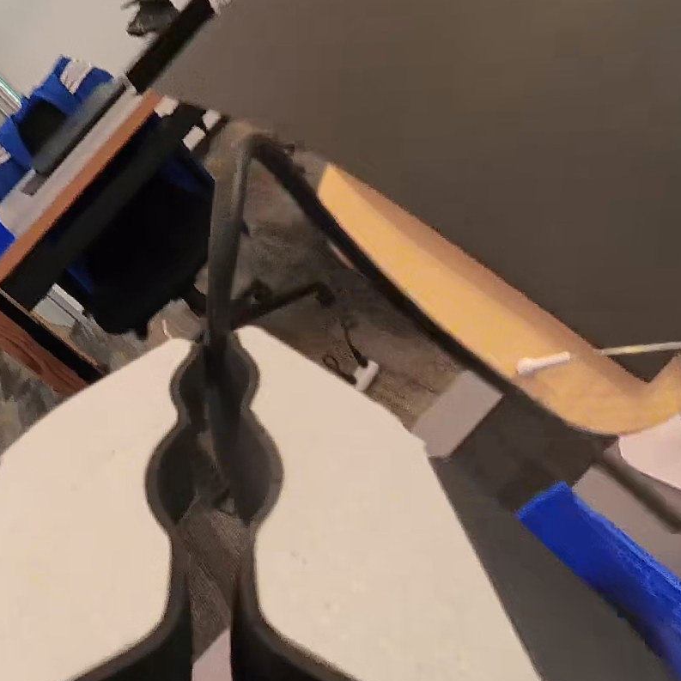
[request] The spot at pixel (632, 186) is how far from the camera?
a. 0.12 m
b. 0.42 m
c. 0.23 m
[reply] b
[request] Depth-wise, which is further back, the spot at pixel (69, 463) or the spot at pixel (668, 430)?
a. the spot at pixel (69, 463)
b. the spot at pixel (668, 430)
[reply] b
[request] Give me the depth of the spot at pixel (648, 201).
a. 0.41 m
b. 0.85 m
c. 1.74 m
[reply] a
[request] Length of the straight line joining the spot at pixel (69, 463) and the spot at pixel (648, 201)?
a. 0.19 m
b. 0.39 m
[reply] b
